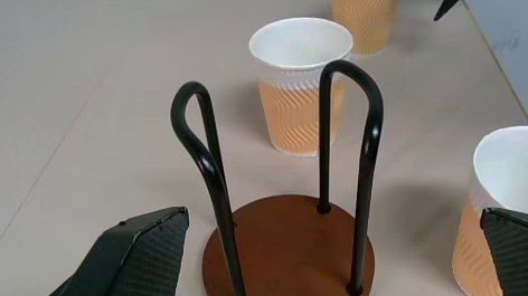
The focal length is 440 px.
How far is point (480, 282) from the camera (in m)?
0.232
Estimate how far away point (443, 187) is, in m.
0.311
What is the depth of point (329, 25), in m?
0.316
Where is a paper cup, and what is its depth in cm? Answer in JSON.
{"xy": [292, 49], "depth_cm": 33.1}
